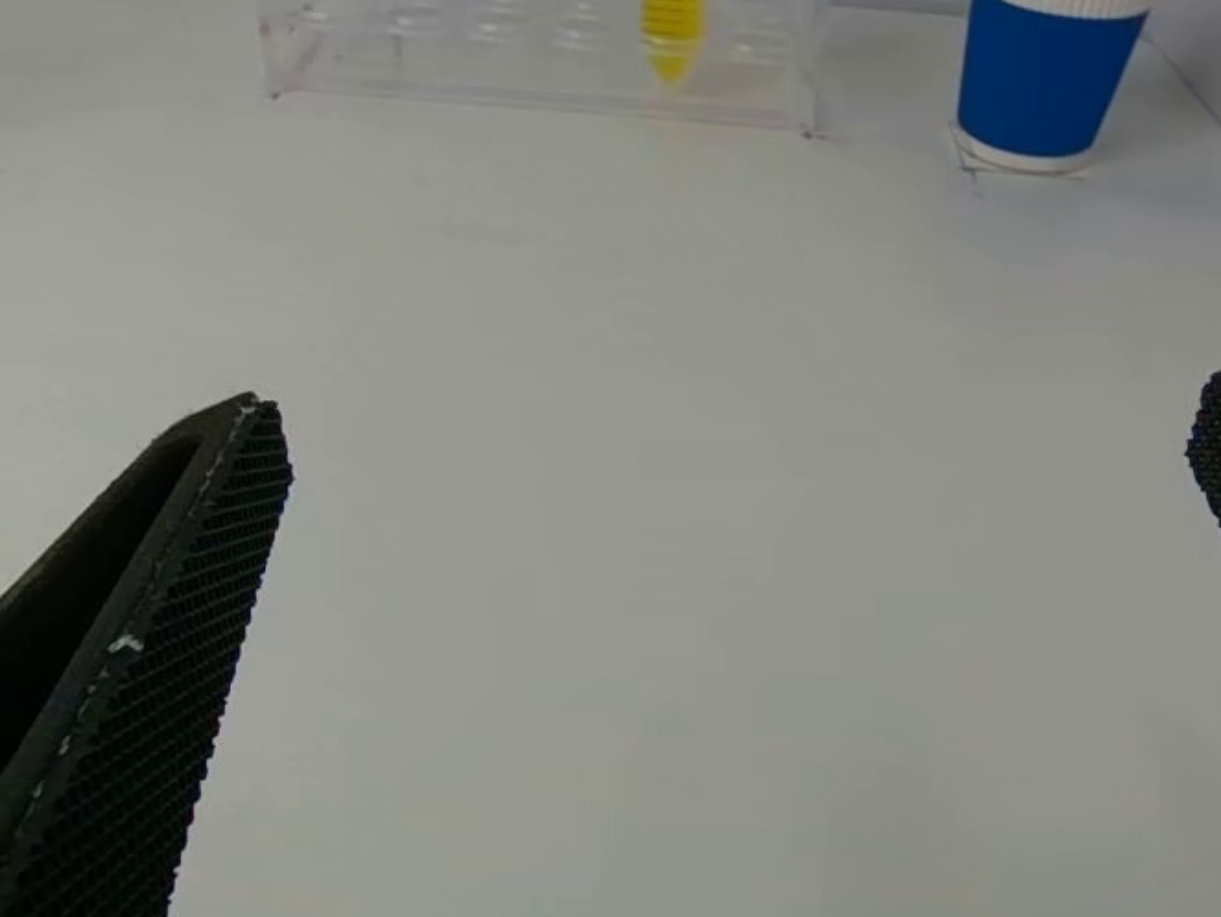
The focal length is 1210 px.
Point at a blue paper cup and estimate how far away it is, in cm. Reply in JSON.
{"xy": [1059, 6], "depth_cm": 45.1}
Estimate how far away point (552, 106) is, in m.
0.519
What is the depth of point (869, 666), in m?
0.282
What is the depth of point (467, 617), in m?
0.286
